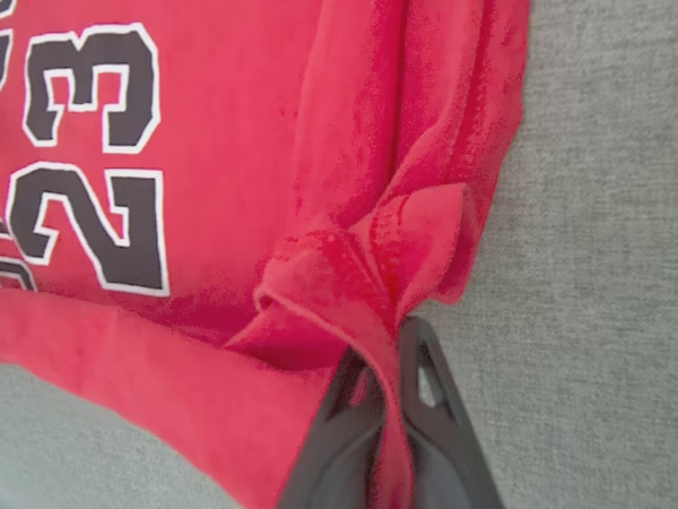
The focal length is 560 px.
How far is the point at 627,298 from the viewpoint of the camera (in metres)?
0.129

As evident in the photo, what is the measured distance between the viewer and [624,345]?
0.129 meters

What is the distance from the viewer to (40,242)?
23.0 cm

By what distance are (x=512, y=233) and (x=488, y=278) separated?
0.046ft

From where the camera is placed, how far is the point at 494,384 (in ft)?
0.497

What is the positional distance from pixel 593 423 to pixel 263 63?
134 millimetres

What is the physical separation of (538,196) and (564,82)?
2.9cm

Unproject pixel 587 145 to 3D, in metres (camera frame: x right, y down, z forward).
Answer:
(0.061, -0.027, 0.134)

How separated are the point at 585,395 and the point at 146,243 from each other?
148 mm

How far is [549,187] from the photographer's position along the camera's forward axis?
140mm

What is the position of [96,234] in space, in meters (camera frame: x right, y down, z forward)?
(-0.087, -0.007, 0.211)

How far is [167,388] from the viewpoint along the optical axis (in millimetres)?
162

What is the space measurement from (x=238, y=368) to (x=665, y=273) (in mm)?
110

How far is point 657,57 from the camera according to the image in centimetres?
12.4

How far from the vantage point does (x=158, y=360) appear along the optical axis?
16.7 cm

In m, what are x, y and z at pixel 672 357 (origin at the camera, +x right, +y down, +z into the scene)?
(0.079, 0.024, 0.122)

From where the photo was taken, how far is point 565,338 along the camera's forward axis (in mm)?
138
